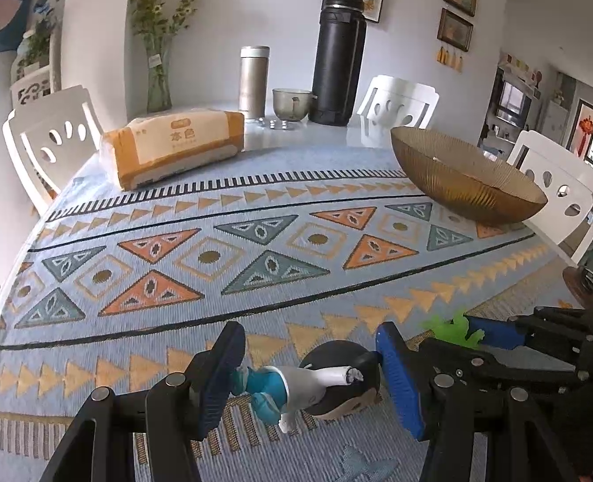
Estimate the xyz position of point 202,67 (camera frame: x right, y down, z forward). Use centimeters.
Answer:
(-34.1, -62.4, 78.7)

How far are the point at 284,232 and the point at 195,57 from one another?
0.89 m

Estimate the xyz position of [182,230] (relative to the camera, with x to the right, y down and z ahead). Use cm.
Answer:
(-10.9, -1.1, 24.5)

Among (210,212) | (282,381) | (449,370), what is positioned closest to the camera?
(282,381)

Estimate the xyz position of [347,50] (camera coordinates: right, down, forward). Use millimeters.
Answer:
(113, -452, 521)

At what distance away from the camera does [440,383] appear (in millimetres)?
67

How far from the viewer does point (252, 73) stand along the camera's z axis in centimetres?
54.7

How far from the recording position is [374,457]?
0.10 meters

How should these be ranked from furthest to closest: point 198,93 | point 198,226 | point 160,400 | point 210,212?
point 198,93 → point 210,212 → point 198,226 → point 160,400

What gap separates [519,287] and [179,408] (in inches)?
12.30

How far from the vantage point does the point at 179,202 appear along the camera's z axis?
28.6 cm

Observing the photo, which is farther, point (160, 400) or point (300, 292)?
point (300, 292)

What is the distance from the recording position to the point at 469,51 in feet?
3.31

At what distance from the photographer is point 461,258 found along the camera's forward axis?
9.70 inches

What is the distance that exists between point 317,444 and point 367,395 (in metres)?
0.04

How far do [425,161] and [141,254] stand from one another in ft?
1.02

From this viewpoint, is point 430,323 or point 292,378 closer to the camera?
point 292,378

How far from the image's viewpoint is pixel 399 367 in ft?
0.27

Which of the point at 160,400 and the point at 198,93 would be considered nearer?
the point at 160,400

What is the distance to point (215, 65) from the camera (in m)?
0.80

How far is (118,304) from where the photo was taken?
0.17 meters

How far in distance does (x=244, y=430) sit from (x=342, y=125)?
0.69 meters

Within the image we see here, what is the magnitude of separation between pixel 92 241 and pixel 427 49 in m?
1.47
